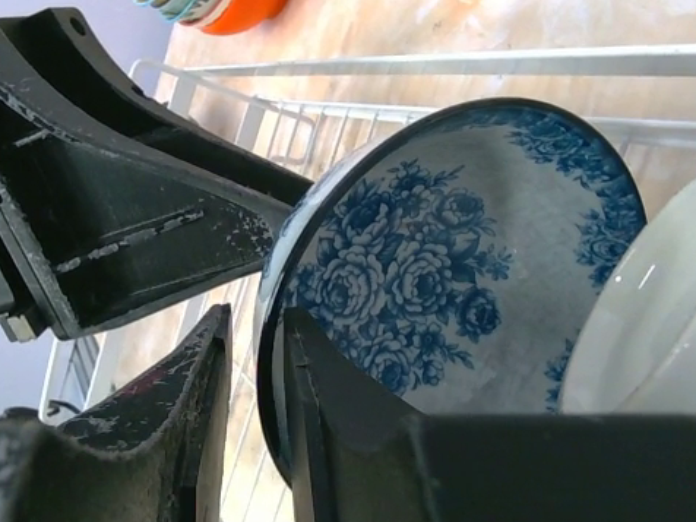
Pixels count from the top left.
From the fingertips, how far forward (along the gripper axis) is the dish rack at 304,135? Measure in inches.
Answer:
Close to 10.2 inches.
Camera-to-blue-flowered bowl at 454,253 range? Measure in inches.
Answer:
It's roughly 6.5 inches from the lens.
The blue-flowered bowl at 454,253, left of the hand or right of it?
Answer:
Right for the blue-flowered bowl at 454,253.
